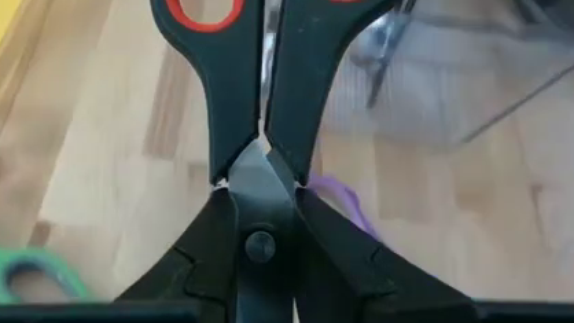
distance camera to the pivot @ (258, 246) ... 10 cm
